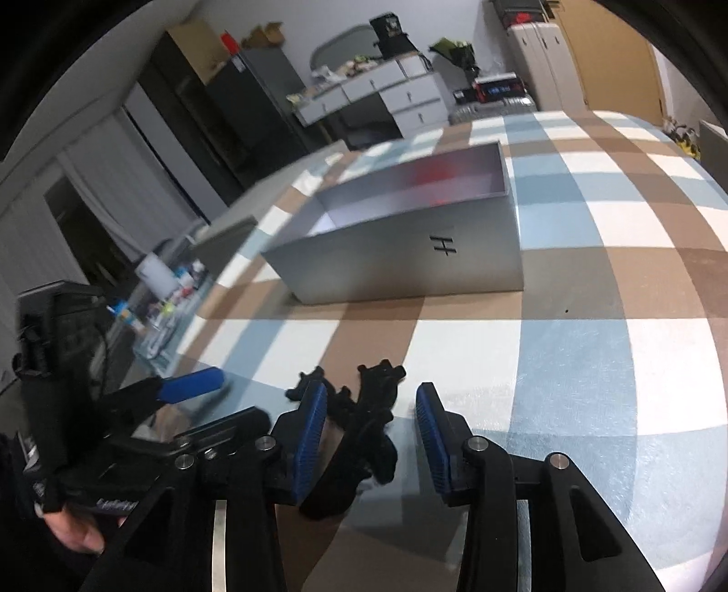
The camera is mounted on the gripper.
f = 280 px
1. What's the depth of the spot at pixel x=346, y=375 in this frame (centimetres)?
Around 17 cm.
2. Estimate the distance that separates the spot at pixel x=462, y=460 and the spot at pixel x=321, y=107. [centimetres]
Around 200 cm.
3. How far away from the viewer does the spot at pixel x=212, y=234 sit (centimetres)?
Around 59 cm.
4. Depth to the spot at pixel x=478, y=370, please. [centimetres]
Around 13 cm.
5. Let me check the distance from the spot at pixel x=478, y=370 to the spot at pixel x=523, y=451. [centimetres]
Around 5 cm.
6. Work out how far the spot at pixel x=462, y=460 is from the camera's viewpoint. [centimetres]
Around 7 cm.
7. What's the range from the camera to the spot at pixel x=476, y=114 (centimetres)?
Around 103 cm.
